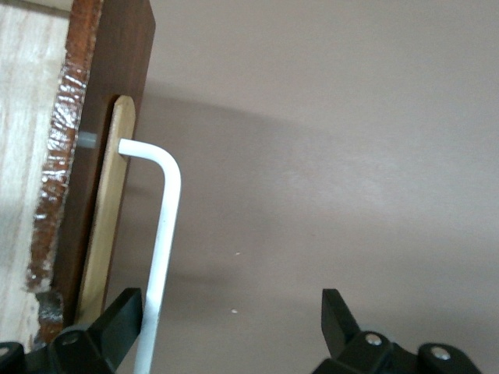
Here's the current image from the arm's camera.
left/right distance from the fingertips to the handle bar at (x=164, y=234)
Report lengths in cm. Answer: left: 3 cm
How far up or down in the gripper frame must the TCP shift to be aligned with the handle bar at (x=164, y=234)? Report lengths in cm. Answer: up: 5 cm
